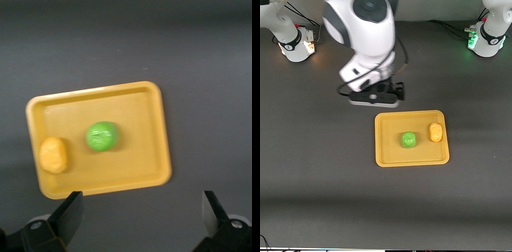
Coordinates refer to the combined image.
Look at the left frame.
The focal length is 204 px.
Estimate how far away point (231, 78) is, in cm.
53.1
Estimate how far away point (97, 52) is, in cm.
52.2
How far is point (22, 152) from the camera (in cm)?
53.4
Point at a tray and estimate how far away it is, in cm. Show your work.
Position in the image: (135, 105)
Endpoints: (91, 88), (106, 192)
Size in pixels = sqrt((106 - 91)^2 + (192 - 88)^2) = 105 px
Real size ≈ 26.7 cm
Distance = focal length * real size / size in pixels = 204 * 26.7 / 105 = 51.9 cm
